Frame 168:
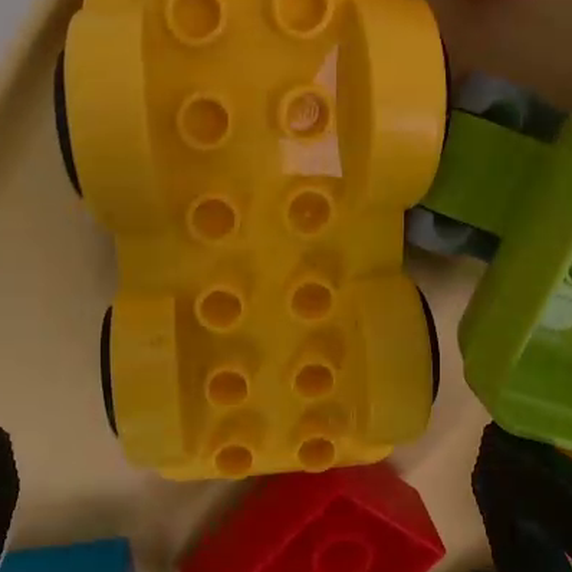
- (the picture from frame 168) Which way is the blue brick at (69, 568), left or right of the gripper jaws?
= left
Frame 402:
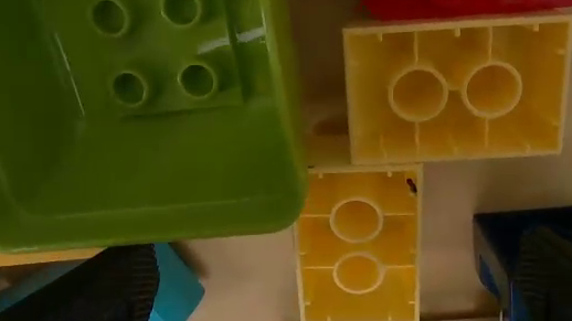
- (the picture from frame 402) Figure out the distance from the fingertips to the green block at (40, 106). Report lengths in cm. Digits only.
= 7.6
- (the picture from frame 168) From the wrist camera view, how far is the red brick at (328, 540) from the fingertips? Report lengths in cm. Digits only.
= 4.5
